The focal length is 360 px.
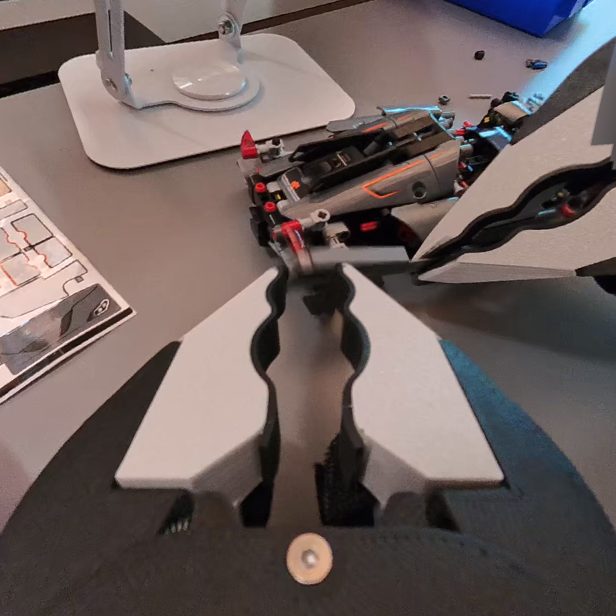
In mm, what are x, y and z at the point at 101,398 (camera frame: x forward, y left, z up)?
(177, 100, -44)

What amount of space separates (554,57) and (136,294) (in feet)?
1.768

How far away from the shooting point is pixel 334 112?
0.320m

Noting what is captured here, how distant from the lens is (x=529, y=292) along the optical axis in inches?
9.27

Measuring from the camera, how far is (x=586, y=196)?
170 mm

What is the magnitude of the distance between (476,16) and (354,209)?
481mm

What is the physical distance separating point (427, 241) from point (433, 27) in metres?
0.425

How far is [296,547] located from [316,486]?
0.123 meters

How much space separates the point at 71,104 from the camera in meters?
0.291

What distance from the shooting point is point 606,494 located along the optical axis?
0.567ft

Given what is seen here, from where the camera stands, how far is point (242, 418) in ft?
0.242

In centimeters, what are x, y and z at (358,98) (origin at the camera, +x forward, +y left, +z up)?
(34.2, -4.8, 19.8)

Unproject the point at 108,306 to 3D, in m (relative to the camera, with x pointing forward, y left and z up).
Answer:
(0.203, 0.111, 0.001)

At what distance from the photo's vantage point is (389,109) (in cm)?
25.8

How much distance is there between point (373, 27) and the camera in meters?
0.430

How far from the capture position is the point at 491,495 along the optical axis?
0.060m

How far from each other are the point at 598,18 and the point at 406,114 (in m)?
0.549
